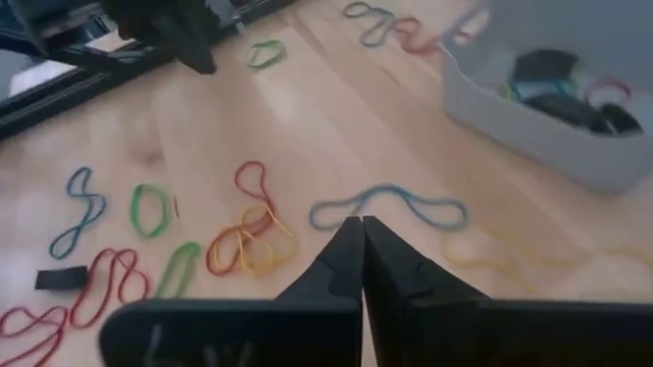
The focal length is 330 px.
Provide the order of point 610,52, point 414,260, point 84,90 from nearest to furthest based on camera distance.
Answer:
point 414,260 → point 610,52 → point 84,90

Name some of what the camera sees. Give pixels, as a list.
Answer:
- blue band [388,189]

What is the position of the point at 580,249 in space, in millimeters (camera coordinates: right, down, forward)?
(194, 51, 250)

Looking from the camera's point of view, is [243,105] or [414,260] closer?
[414,260]

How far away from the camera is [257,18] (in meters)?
0.542

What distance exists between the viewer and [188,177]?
1.225 feet

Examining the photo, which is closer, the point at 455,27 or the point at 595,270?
the point at 595,270

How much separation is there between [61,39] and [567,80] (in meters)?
0.465

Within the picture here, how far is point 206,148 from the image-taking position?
39.6 centimetres

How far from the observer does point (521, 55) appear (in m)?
0.362

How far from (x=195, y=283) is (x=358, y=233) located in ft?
0.836

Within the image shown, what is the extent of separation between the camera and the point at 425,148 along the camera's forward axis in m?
0.333

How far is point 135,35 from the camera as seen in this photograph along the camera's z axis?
10.95 inches

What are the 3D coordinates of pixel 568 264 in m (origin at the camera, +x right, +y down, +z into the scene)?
(0.182, 0.061, 0.246)

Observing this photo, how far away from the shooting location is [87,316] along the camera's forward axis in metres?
0.300

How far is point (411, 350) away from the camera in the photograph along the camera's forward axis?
0.061 metres

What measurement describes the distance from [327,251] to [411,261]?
0.020m

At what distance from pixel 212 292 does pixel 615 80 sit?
1.421 ft
